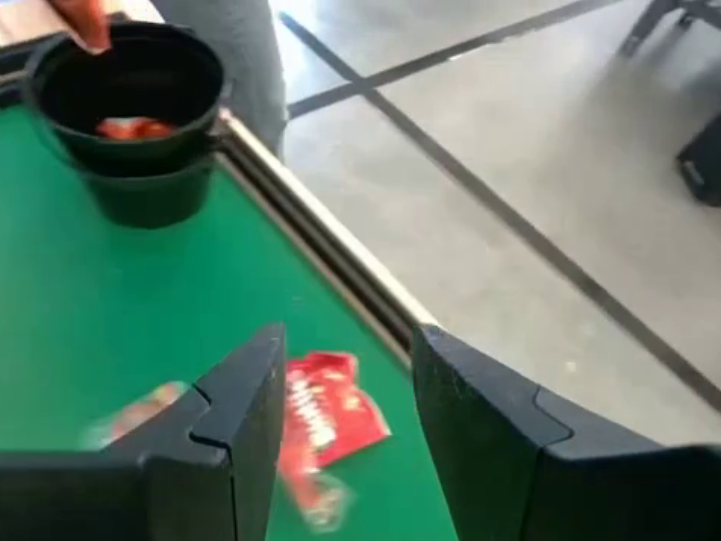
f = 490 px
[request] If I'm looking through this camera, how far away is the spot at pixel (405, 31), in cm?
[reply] 226.4
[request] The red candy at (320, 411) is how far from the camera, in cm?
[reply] 35.0
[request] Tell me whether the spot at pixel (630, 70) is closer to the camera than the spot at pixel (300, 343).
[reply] no
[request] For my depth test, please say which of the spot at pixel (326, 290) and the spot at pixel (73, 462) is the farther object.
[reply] spot at pixel (326, 290)
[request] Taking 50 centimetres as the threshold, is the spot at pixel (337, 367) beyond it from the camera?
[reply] no
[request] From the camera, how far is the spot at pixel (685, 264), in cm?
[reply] 175.8
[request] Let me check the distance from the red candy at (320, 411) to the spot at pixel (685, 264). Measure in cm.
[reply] 180.1
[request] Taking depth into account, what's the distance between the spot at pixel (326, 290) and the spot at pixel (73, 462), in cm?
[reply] 38.8
